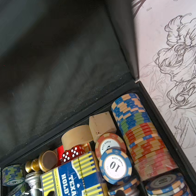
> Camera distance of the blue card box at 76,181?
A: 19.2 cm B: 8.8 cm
A: 19.2 cm
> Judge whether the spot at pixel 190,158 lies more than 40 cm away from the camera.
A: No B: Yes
A: No
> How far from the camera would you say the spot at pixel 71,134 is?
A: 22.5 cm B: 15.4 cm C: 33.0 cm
A: 22.5 cm
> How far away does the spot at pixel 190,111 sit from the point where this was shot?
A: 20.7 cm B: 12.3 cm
A: 20.7 cm
